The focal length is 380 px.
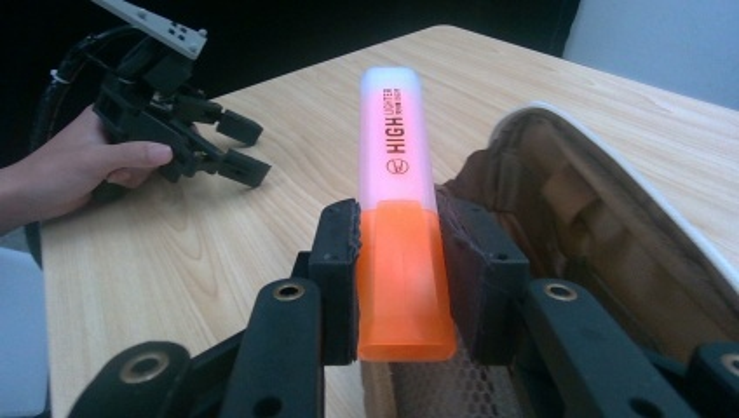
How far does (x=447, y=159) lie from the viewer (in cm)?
35.3

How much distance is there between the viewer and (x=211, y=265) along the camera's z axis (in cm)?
27.6

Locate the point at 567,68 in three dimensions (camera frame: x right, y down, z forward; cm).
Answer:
(25.3, -17.9, 48.1)

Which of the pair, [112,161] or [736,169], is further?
[736,169]

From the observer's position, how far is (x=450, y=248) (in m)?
0.091

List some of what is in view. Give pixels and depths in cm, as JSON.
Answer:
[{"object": "orange highlighter", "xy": [400, 201], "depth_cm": 10.9}]

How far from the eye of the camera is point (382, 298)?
8.8 cm

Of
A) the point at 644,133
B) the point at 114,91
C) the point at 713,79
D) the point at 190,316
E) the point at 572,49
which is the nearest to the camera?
the point at 190,316

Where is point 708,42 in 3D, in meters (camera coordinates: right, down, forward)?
(1.227, -0.600, 1.363)

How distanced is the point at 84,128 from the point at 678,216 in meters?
0.363

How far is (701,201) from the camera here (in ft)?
0.949

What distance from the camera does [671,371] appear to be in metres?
0.060

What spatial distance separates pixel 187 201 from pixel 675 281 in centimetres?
33.8

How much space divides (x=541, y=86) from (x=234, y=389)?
0.488 metres

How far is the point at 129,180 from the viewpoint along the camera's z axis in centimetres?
32.1

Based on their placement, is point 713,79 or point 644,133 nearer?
point 644,133

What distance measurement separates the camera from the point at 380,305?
0.087m

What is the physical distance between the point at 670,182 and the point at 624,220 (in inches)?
8.83
